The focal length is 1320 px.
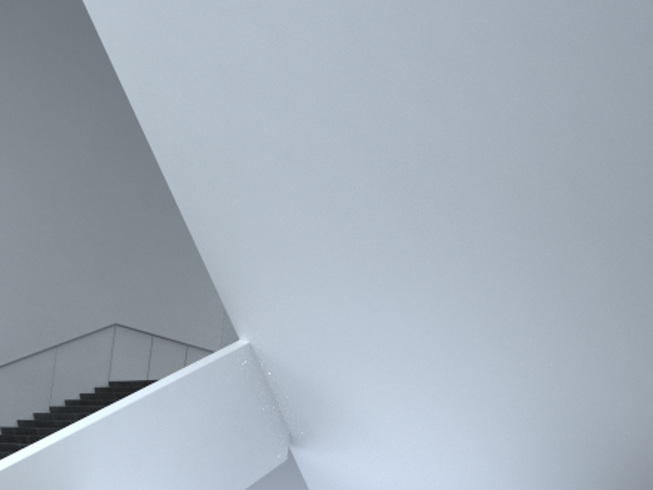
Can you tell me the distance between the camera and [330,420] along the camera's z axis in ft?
59.4

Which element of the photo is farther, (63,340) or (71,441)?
(63,340)

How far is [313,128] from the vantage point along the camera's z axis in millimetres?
13294

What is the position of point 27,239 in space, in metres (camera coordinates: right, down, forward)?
(-5.23, -0.10, 22.80)

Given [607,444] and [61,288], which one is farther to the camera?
[61,288]

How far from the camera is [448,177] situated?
40.0 feet

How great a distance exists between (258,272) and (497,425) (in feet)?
12.1

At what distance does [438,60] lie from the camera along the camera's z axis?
11166 millimetres

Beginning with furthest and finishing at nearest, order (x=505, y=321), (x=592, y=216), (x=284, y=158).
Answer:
(x=284, y=158) → (x=505, y=321) → (x=592, y=216)

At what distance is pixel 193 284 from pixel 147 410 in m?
11.0

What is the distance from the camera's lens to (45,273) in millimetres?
23134

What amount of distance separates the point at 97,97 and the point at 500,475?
12299 mm

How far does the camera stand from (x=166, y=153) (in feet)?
53.0

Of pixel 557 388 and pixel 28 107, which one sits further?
pixel 28 107

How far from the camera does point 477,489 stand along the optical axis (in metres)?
16.2

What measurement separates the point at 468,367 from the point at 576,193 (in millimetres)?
3719

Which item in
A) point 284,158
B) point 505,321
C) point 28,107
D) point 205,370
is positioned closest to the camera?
point 505,321

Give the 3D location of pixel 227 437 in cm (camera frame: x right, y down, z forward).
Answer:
(-134, 261, 1774)

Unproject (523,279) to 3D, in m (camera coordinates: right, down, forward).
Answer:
(1.81, 0.33, 12.42)

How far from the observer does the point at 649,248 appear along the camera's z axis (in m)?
10.8

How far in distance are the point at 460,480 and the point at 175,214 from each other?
38.1ft

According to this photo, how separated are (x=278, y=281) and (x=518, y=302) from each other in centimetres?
431

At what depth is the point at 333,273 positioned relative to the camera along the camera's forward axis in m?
15.1
